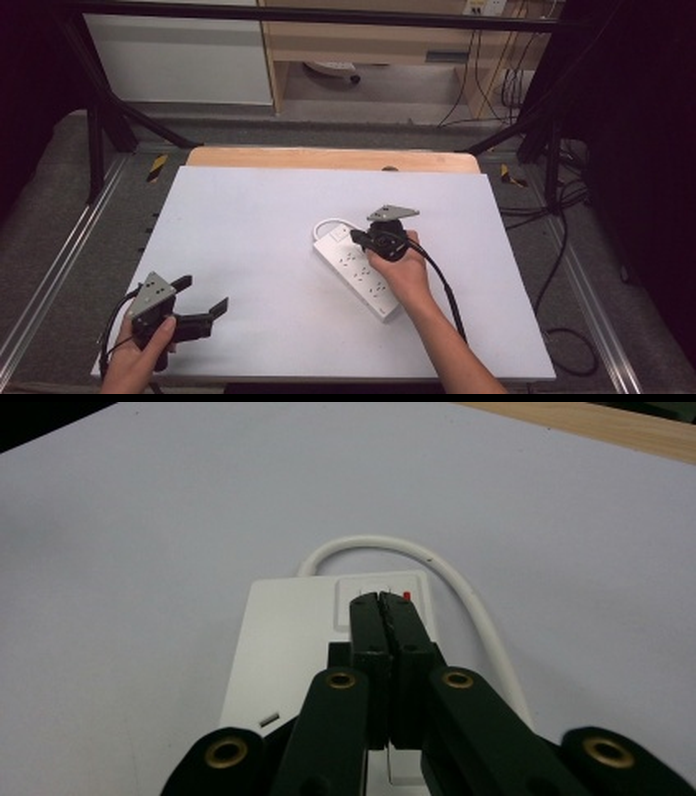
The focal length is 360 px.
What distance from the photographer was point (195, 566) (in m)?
0.220

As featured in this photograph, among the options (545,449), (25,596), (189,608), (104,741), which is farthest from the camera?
(545,449)

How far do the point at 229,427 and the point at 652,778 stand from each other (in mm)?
371

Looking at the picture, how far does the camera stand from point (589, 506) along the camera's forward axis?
215mm

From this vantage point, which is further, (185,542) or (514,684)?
(185,542)

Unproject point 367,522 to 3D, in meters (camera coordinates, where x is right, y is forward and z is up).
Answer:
(0.012, 0.228, 0.048)

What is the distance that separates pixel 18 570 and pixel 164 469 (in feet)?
0.415

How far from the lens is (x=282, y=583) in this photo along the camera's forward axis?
0.561ft

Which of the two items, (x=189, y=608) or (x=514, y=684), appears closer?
(x=514, y=684)

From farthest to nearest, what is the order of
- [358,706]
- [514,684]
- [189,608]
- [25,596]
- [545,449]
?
1. [545,449]
2. [25,596]
3. [189,608]
4. [514,684]
5. [358,706]

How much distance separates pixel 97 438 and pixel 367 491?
29.3 cm

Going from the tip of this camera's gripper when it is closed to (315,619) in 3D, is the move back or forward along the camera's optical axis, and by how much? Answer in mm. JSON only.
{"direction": "forward", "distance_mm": 43}

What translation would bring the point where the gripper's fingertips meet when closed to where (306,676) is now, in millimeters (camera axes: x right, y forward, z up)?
(-25, 27, -24)

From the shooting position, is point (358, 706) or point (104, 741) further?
point (104, 741)

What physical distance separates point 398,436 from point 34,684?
0.289 meters

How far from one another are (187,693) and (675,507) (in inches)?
11.25

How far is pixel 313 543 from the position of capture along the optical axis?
0.221 meters

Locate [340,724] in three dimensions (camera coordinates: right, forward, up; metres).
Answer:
(-0.001, 0.059, -0.021)

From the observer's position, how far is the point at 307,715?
61 millimetres

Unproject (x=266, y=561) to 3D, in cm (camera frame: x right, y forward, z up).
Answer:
(-4.9, 21.6, 2.2)

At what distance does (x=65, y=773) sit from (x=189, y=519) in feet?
0.541

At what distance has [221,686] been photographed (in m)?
0.168

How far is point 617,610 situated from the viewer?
0.169 meters

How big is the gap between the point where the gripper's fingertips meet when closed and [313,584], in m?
0.062

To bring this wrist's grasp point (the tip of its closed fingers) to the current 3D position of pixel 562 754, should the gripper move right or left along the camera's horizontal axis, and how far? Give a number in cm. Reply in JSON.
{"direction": "right", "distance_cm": 2.5}

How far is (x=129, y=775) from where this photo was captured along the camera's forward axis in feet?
0.484

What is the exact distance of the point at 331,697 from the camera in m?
0.066
